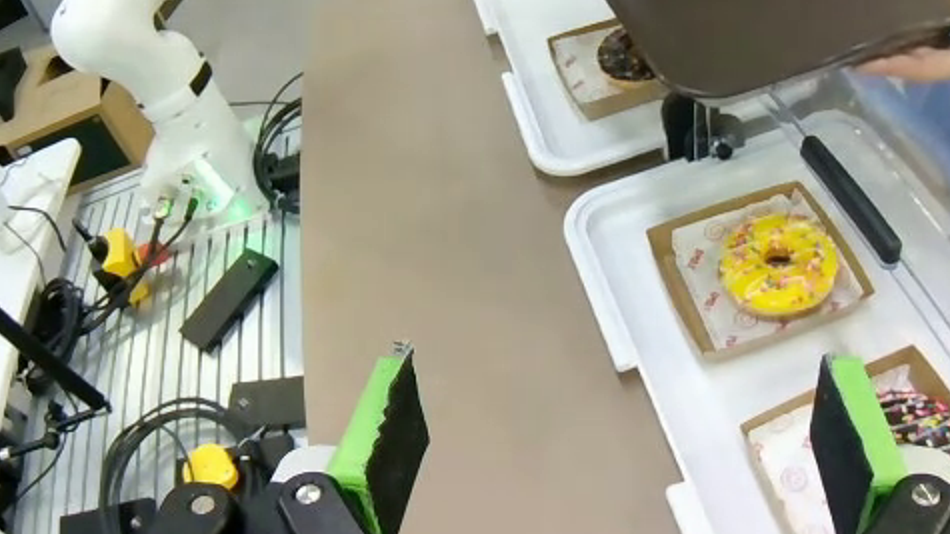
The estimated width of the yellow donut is 9.0 cm.
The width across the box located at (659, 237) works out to 14.7 cm.
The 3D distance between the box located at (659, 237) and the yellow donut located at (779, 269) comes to 10.5 cm.
